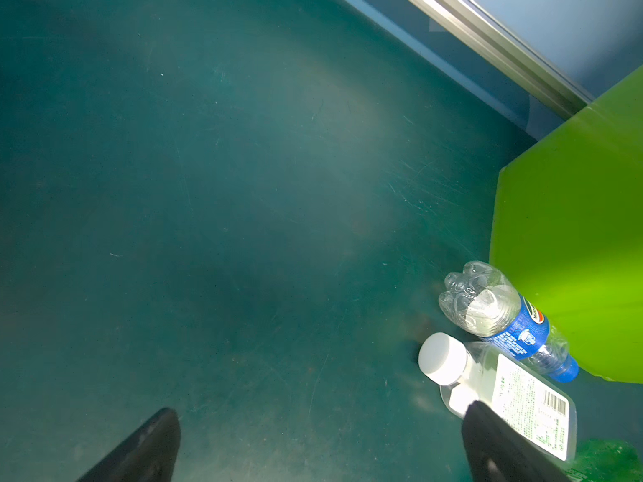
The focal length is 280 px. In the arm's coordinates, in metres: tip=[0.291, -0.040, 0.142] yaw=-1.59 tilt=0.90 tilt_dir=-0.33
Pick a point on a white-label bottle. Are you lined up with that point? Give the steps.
White-label bottle: pixel (475, 373)
Going straight down, the gripper lands at: (250, 391)
Offset right in the image ~ 0.181 m
Offset up in the image ~ 0.010 m
Image right, in the arm's axes = (cos(yaw), sin(yaw)) = (cos(-1.59), sin(-1.59)) = (-0.019, -1.000)
Image up, in the arm's axes = (-sin(yaw), cos(yaw)) = (1.000, -0.019)
Move = offset right * image right + offset up * image up = 0.181 * (-0.019, -1.000) + 0.010 * (1.000, -0.019) = (0.007, -0.181) m
Target = tip + move = (0.291, -0.040) + (0.007, -0.181) = (0.298, -0.221) m
Distance to move = sqrt(0.007**2 + (-0.181)**2) = 0.181 m
Lined up (within 0.02 m)? 0.181 >= 0.02, so no
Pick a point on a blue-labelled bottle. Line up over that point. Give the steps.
Blue-labelled bottle: pixel (481, 301)
Going straight down, the gripper lands at: (250, 391)
Offset right in the image ~ 0.191 m
Offset up in the image ~ 0.066 m
Image right, in the arm's axes = (cos(yaw), sin(yaw)) = (cos(-1.59), sin(-1.59)) = (-0.019, -1.000)
Image up, in the arm's axes = (-sin(yaw), cos(yaw)) = (1.000, -0.019)
Move = offset right * image right + offset up * image up = 0.191 * (-0.019, -1.000) + 0.066 * (1.000, -0.019) = (0.062, -0.192) m
Target = tip + move = (0.291, -0.040) + (0.062, -0.192) = (0.353, -0.232) m
Distance to move = sqrt(0.062**2 + (-0.192)**2) = 0.202 m
Lined up to begin with (within 0.02 m)? 0.202 >= 0.02, so no
